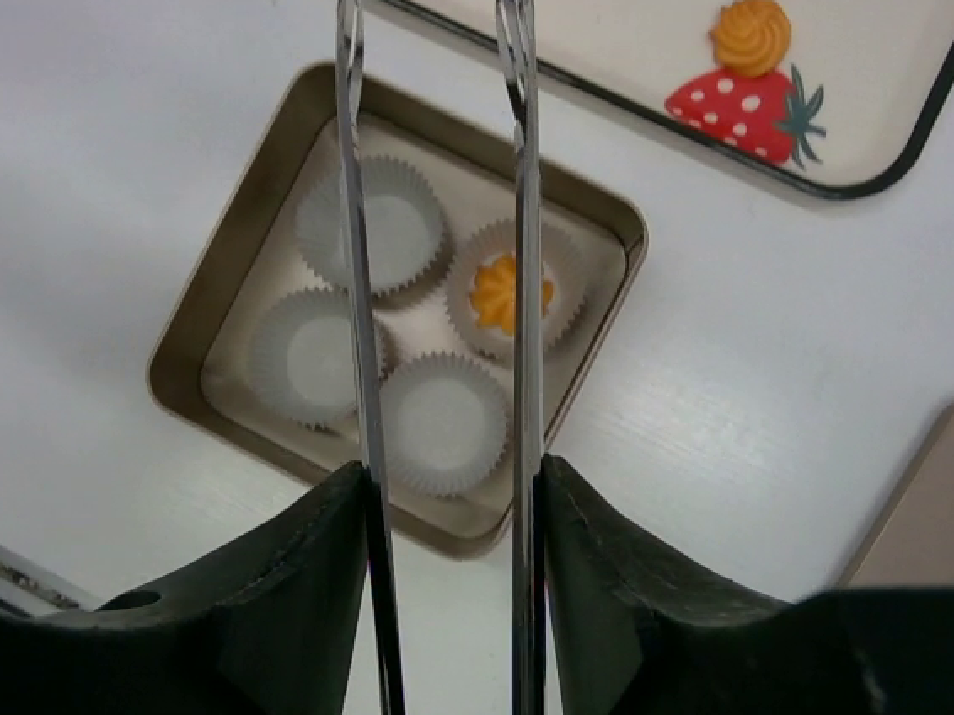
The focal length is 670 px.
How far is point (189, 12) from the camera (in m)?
0.37
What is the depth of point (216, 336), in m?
0.36
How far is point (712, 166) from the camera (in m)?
0.35
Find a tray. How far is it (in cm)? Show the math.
Pixel: (885, 44)
Edges: (575, 88), (949, 88)
Size in the image = 949 - 575 = 374 px
True size: about 19.0 cm
Distance = focal length * true size / size in the image = 670 * 19.0 / 374 = 34.0 cm
